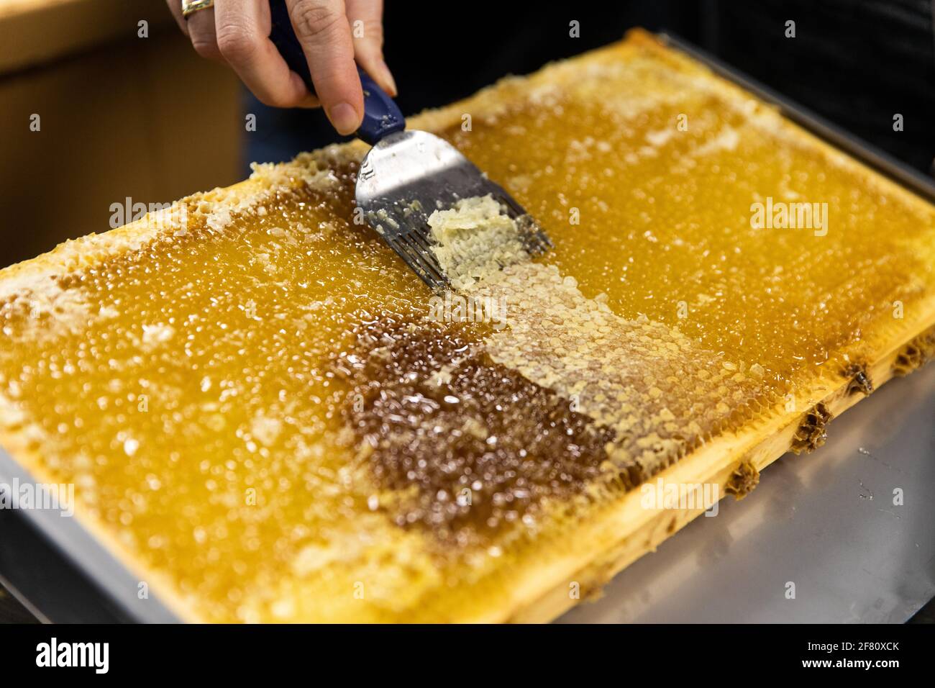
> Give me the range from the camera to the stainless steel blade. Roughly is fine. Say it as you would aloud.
five hundred seventy-three millimetres
